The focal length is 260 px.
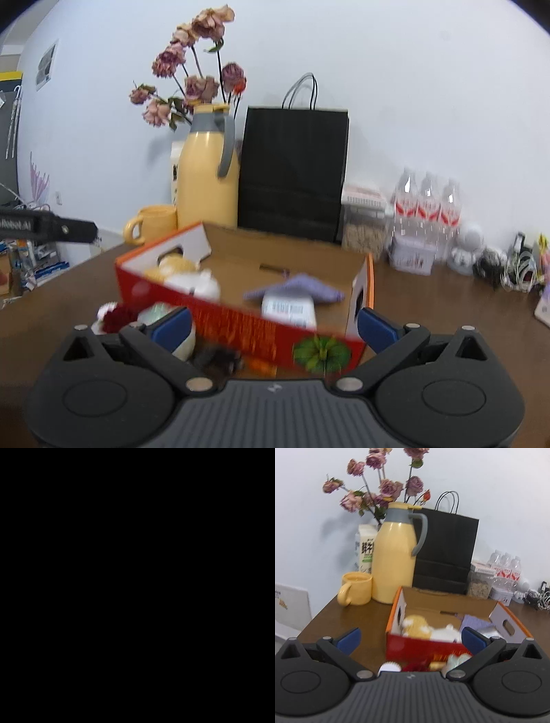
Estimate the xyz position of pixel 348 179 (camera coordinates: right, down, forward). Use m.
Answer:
(0.190, -0.182, 0.641)

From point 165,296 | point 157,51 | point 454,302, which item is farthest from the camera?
point 157,51

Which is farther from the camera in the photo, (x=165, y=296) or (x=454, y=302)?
(x=454, y=302)

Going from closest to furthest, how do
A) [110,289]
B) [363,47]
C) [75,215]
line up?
[110,289] → [363,47] → [75,215]

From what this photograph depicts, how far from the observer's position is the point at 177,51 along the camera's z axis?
1.350ft

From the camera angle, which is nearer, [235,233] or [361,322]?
[361,322]

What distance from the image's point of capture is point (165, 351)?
0.232 feet

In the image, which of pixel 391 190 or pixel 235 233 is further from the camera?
pixel 391 190

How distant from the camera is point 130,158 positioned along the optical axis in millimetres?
855

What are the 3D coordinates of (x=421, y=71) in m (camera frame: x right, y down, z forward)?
(0.381, -0.461, 0.465)

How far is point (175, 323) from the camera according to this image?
11.1 cm

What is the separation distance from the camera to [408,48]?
0.450 m

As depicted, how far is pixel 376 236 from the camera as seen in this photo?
533 millimetres

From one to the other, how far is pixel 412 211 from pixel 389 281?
21.0 centimetres

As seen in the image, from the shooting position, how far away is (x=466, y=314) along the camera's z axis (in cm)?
36.3

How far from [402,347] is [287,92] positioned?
70.4cm

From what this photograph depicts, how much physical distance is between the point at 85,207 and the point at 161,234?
0.934 metres

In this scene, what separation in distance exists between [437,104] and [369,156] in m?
0.252

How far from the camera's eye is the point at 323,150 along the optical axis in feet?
1.727

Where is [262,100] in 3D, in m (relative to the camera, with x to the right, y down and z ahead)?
(-0.038, -0.416, 0.638)

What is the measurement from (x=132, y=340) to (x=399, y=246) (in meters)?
0.551

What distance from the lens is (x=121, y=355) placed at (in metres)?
0.075

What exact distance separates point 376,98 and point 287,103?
0.242 metres
